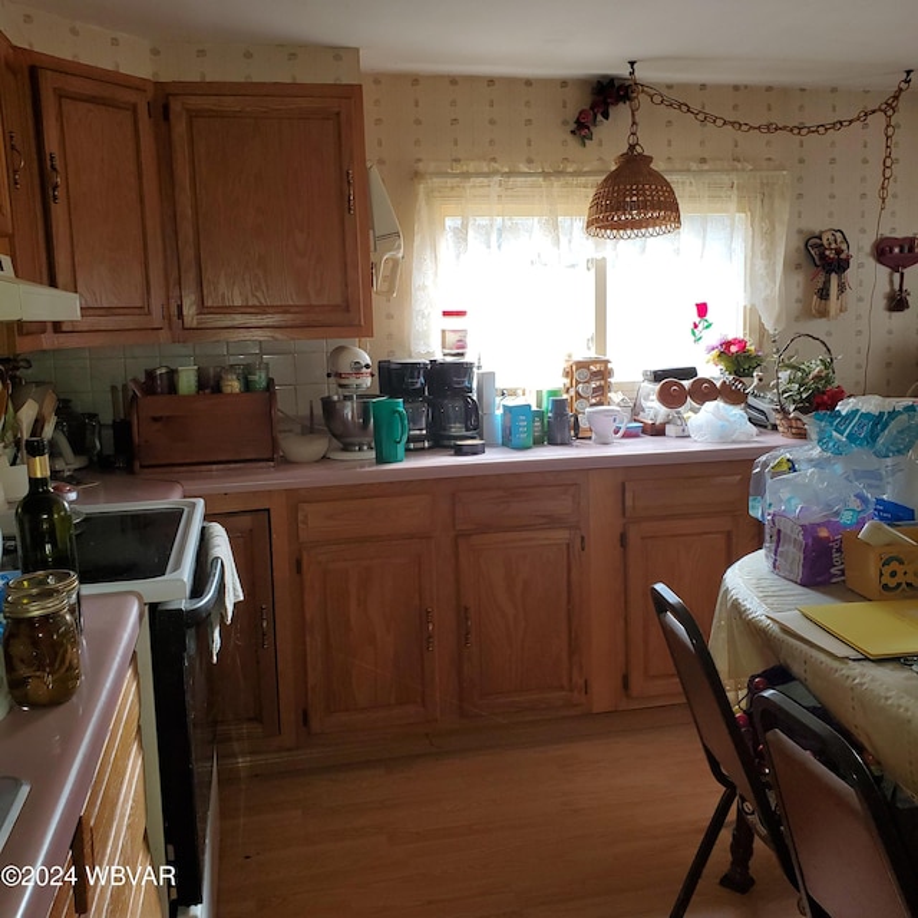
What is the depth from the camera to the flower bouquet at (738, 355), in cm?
317.4
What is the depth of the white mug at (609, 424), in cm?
302.5
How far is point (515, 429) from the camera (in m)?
2.943
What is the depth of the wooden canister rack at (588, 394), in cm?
325.8
